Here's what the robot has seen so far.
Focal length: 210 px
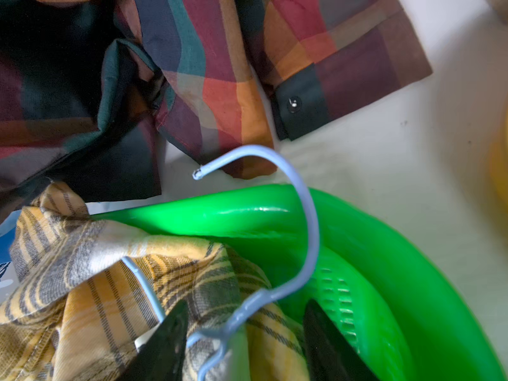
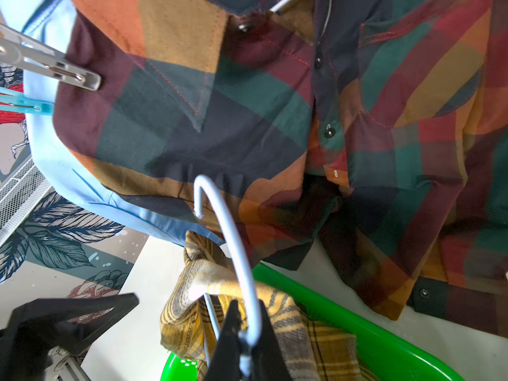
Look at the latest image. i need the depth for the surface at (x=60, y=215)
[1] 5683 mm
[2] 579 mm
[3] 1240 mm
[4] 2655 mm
[2] 579 mm
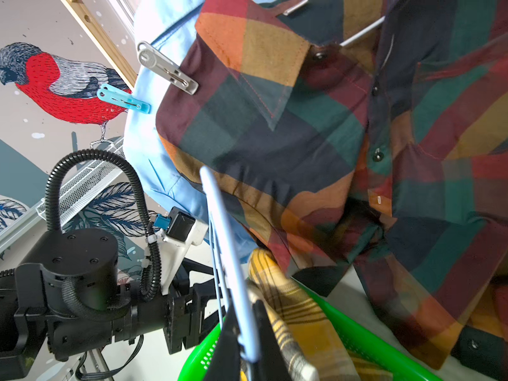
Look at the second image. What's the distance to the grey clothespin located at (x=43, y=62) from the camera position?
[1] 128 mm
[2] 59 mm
[1] 128 mm
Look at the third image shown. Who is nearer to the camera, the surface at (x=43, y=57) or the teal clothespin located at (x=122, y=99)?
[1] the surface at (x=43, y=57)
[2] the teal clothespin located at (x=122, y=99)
[2] the teal clothespin located at (x=122, y=99)
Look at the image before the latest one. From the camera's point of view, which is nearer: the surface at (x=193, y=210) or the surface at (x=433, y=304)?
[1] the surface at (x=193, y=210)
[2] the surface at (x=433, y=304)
[1] the surface at (x=193, y=210)
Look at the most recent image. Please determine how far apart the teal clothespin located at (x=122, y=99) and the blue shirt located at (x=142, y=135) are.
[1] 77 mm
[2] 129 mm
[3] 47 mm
[3] 47 mm
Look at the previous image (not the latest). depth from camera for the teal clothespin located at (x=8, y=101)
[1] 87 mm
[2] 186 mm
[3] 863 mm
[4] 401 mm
[2] 186 mm
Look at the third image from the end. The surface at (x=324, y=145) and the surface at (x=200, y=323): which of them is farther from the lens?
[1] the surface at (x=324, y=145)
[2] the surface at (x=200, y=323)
[1] the surface at (x=324, y=145)
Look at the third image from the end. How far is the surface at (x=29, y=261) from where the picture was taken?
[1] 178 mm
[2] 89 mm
[1] 178 mm
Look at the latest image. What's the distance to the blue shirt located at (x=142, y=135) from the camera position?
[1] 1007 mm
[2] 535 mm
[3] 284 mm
[3] 284 mm
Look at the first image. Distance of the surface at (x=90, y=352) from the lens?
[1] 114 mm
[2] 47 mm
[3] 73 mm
[1] 114 mm
